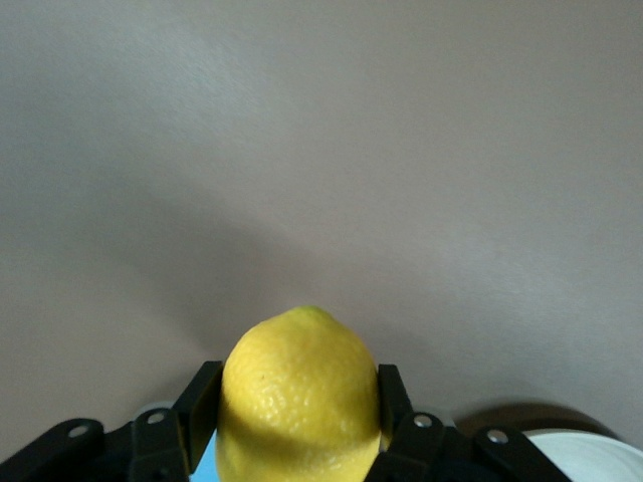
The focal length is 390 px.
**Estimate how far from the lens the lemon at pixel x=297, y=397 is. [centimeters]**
Depth: 12.2 cm.

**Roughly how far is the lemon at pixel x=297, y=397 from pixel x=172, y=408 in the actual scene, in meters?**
My estimate is 0.039 m.

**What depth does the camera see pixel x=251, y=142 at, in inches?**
Estimated at 9.7 in.

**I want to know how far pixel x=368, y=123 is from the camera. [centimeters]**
24.5 cm from the camera.

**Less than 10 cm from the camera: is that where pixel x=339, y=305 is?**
no

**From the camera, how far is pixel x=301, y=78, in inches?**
Close to 9.5 in.

